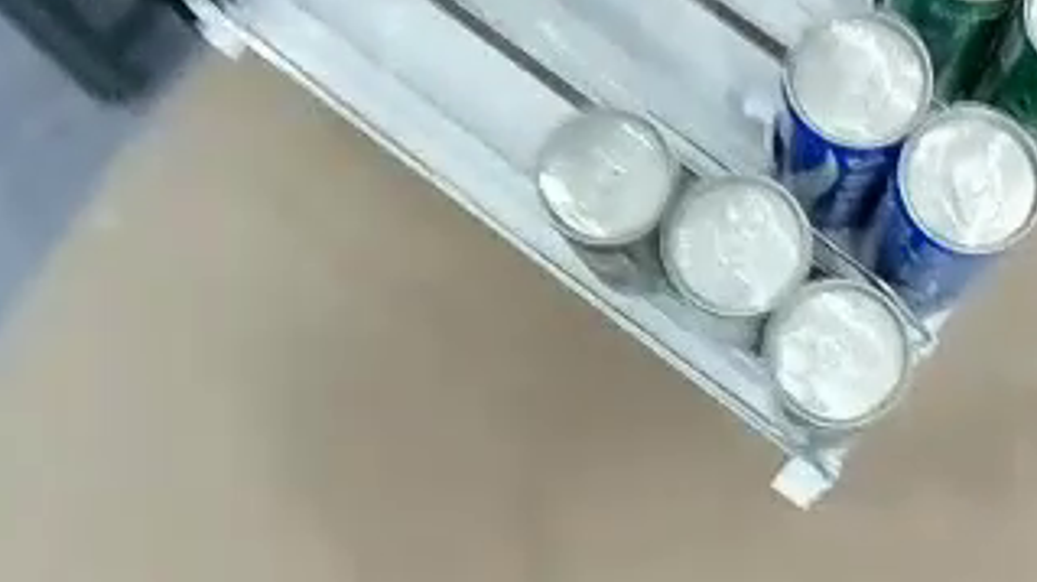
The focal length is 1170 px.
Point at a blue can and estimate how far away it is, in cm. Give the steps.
Location: (859, 76)
Edges: (785, 85), (903, 148)
Size in the image = sqrt((903 - 785)^2 + (148 - 85)^2) = 134 px
True size ≈ 4.6 cm
Depth = focal length * true size / size in the image = 1170 * 4.6 / 134 = 40.2 cm
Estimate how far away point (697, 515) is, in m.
0.53
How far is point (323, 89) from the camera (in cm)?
55.1
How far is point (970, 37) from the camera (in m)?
0.42
